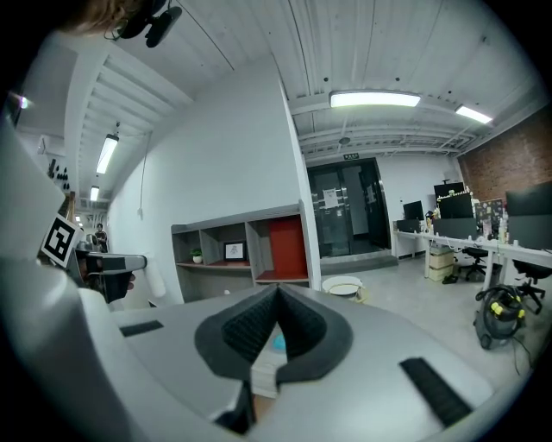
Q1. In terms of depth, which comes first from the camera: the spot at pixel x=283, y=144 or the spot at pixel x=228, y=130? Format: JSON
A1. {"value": "spot at pixel x=283, y=144"}

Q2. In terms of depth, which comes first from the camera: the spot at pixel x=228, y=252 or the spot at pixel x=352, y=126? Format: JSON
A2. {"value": "spot at pixel x=228, y=252"}

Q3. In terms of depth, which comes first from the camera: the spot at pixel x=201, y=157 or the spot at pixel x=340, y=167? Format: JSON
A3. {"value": "spot at pixel x=201, y=157"}

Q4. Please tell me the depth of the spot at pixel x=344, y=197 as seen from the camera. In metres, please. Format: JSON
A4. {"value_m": 3.152}

